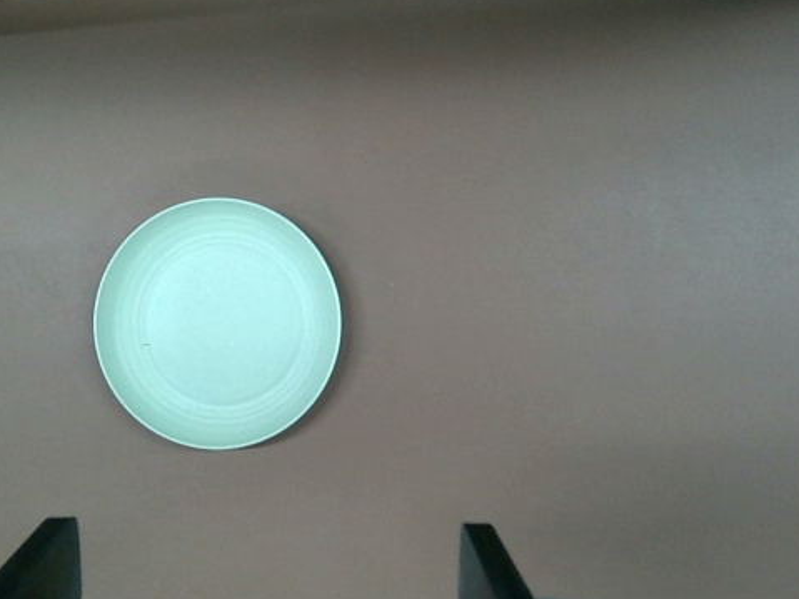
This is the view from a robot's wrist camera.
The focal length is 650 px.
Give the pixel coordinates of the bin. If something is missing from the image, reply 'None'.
None

Can you see the green plate?
yep

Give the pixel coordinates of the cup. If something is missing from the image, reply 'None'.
None

